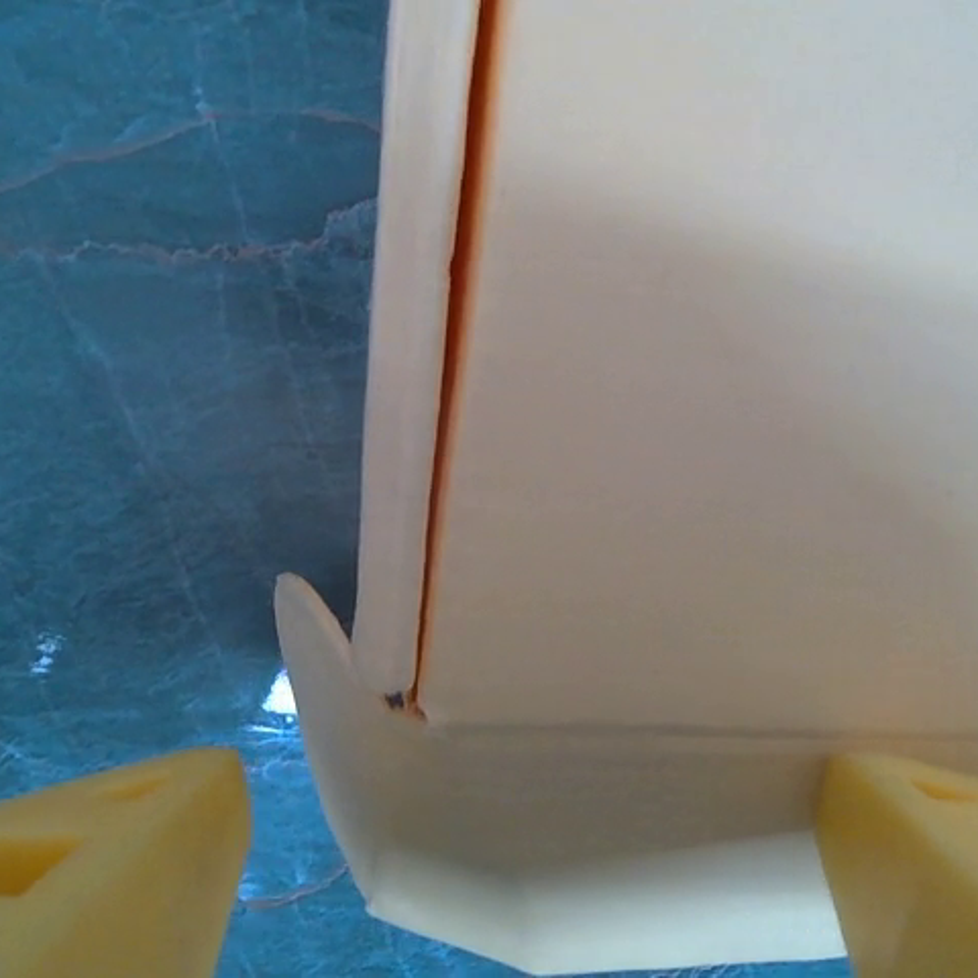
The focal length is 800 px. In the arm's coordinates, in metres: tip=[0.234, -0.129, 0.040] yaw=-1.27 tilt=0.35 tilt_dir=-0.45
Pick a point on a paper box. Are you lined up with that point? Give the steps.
Paper box: at (797, 367)
Going straight down, the gripper lands at: (532, 787)
Error right in the image ≈ 0.026 m
Error up in the image ≈ 0.049 m
Image right, in the arm's axes = (cos(yaw), sin(yaw)) = (cos(-1.27), sin(-1.27)) = (0.296, -0.955)
Image up, in the arm's axes = (-sin(yaw), cos(yaw)) = (0.955, 0.296)
Move = error right * image right + error up * image up = 0.026 * (0.296, -0.955) + 0.049 * (0.955, 0.296) = (0.054, -0.010) m
New position = tip + move = (0.234, -0.129) + (0.054, -0.010) = (0.288, -0.139) m
Length of the move = sqrt(0.054^2 + (-0.010)^2) = 0.055 m
Lined up (within 0.02 m)? 0.055 >= 0.02, so no
